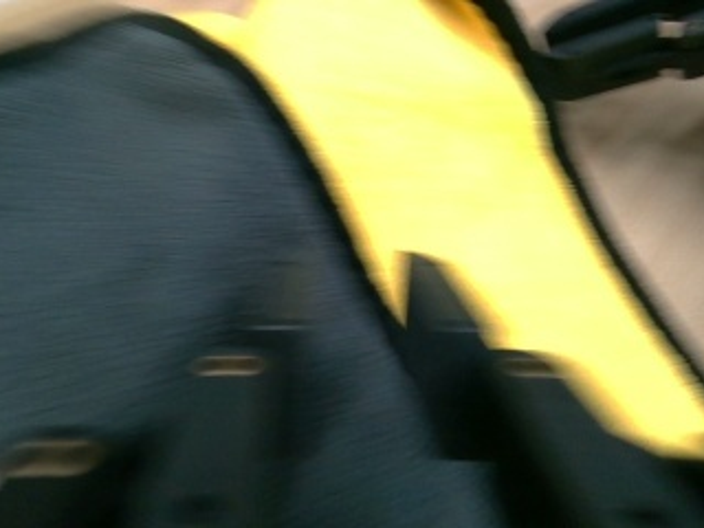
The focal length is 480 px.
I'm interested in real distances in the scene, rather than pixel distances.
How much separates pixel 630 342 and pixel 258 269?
0.383ft

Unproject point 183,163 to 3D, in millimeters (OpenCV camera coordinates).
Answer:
(-52, -31, 143)

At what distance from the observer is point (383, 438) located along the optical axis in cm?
10.0

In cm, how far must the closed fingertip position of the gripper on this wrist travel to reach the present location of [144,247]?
5.4

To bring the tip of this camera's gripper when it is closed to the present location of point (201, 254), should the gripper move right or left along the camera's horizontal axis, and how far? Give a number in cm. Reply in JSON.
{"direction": "left", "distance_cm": 3.9}

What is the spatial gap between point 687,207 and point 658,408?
0.102 metres

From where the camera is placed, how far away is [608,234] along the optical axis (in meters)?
0.183

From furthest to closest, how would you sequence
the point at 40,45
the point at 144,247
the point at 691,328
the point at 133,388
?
the point at 691,328 > the point at 40,45 > the point at 144,247 > the point at 133,388

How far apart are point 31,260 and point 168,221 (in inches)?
1.38

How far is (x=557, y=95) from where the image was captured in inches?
8.12

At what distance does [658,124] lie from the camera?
22.8 centimetres

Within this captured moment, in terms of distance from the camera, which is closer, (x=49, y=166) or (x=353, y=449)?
(x=353, y=449)

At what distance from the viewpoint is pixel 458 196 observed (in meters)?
0.171

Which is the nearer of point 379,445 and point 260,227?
point 379,445

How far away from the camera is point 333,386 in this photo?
0.353 ft

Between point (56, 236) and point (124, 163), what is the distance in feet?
0.109

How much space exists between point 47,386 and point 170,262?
1.60 inches

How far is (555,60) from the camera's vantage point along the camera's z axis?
199mm

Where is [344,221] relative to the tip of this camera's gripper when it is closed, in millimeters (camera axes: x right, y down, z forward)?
(-2, -21, 35)

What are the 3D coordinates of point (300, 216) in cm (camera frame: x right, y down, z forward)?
(-1.6, -1.4, 14.4)

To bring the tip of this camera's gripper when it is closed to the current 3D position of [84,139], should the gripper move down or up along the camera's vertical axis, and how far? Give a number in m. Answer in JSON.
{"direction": "up", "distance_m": 0.044}

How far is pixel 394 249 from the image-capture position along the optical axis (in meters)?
0.149

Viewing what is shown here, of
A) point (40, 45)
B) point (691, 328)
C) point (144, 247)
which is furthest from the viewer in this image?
point (691, 328)

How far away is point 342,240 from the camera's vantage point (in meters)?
0.144

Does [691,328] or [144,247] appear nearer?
[144,247]

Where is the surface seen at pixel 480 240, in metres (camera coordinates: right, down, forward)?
(0.043, -0.008, 0.166)

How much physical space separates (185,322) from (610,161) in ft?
0.606
